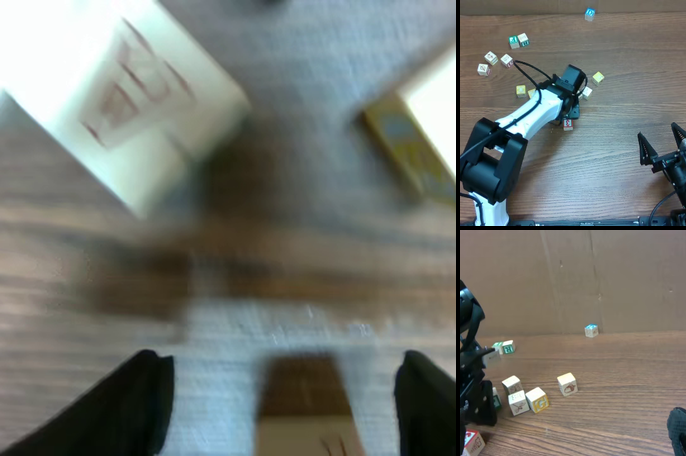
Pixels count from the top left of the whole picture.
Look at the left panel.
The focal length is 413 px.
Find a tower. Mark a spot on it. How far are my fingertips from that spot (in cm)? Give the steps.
Where the fingertips would meet: at (265, 374), depth: about 9.5 cm
Tower: at (303, 408), depth: about 11.7 cm
Forward = object depth - fingertip depth = 11.7 - 9.5 = 2.2 cm
Right of the fingertips: about 1.1 cm
Down from the fingertips: about 1.8 cm
Straight-line distance = sqrt(forward^2 + right^2 + down^2) = sqrt(2.2^2 + 1.1^2 + 1.8^2) = 3.0 cm
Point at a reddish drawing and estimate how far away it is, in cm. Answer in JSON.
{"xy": [135, 94], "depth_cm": 6.9}
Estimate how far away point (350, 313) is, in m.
0.111
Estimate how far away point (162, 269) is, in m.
0.107
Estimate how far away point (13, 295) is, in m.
0.108
